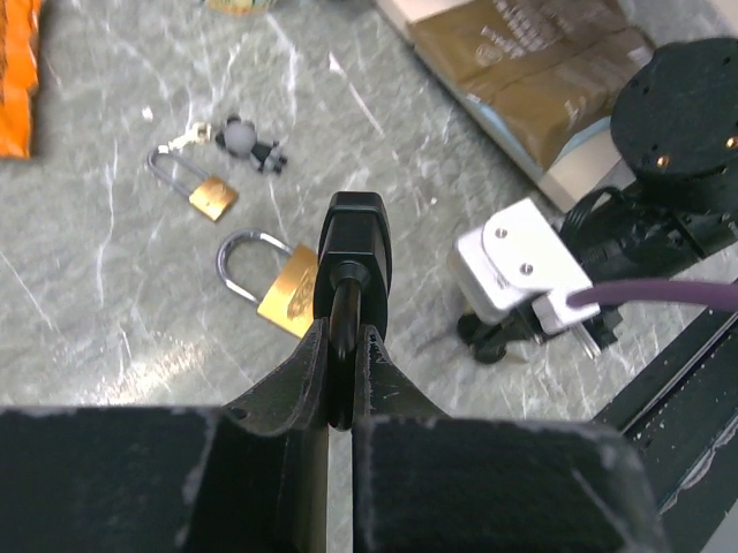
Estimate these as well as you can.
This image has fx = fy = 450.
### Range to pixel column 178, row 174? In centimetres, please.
36.2 cm

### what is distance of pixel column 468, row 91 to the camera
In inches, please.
16.2 in

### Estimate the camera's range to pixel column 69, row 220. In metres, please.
0.331 m

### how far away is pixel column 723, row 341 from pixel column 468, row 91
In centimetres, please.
39.6 cm

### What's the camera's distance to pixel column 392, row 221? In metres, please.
0.410 m

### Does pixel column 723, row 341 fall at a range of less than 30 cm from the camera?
nope

